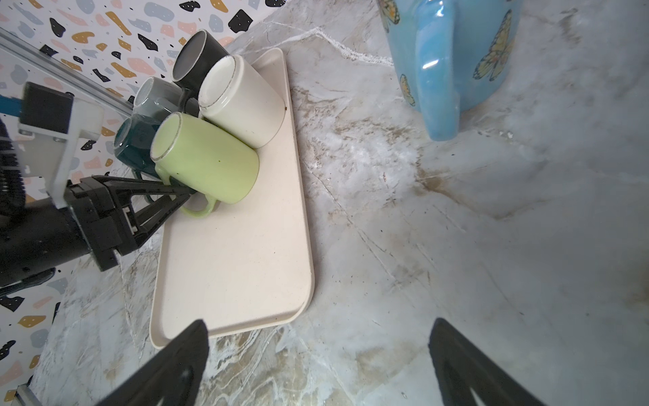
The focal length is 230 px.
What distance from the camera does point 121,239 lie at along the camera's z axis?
8.22 inches

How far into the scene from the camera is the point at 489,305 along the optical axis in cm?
15.3

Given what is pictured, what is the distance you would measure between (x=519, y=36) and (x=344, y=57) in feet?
0.586

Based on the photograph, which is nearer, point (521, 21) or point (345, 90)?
point (521, 21)

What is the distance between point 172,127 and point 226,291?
18.8 centimetres

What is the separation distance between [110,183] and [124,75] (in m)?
0.652

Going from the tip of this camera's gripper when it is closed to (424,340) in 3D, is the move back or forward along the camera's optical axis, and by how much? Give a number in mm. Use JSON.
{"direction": "forward", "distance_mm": 70}

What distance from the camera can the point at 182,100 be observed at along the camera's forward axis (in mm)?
315

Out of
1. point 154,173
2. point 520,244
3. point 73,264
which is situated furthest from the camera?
point 73,264

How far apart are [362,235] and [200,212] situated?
250mm

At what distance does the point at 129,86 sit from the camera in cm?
68.9

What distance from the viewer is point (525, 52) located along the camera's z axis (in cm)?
18.8

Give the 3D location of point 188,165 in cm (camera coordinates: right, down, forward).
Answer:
(-14.8, -3.8, 25.8)

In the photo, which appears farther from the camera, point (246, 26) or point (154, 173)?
point (246, 26)

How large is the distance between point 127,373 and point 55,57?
777mm

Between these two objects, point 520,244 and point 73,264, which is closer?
point 520,244

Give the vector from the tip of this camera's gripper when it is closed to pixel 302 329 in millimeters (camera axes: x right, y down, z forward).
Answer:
(-18, 62, 121)

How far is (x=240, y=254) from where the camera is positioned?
0.930ft

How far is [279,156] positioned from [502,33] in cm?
23.5

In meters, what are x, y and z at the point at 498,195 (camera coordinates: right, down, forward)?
(0.133, -0.005, 0.169)

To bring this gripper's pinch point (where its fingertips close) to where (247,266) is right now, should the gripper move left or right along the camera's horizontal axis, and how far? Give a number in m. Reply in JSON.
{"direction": "left", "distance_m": 0.087}

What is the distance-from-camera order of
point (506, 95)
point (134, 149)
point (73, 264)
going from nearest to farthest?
1. point (506, 95)
2. point (134, 149)
3. point (73, 264)

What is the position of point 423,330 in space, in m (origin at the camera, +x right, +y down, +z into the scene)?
(0.076, 0.089, 0.168)

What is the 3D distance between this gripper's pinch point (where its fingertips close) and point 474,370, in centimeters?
5.3

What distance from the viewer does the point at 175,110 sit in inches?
13.63

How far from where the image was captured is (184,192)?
0.284 m

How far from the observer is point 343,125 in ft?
0.866
